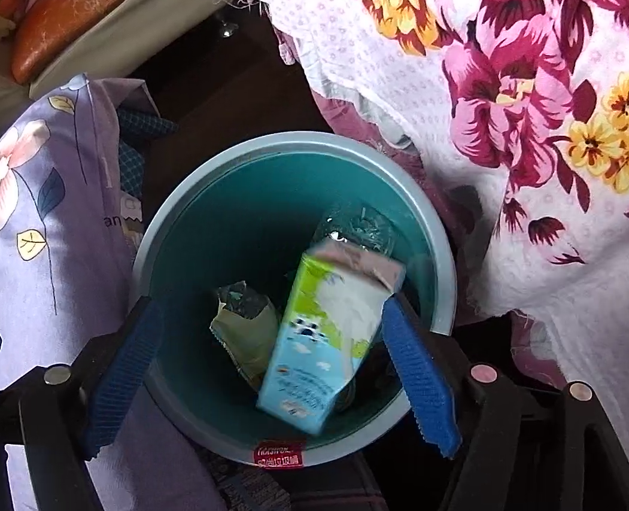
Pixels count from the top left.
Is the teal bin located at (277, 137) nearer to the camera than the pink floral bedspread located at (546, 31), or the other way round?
pink floral bedspread
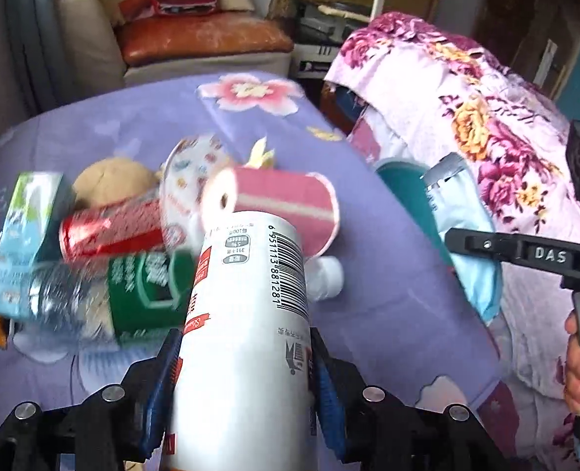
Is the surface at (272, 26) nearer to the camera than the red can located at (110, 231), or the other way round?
red can located at (110, 231)
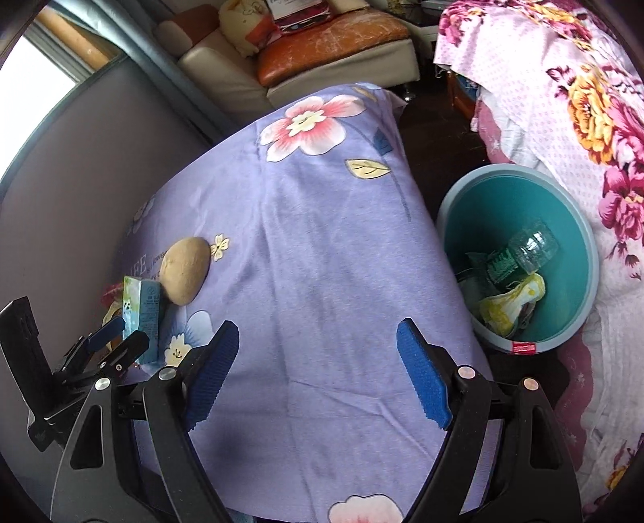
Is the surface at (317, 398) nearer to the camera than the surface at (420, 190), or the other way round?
surface at (317, 398)
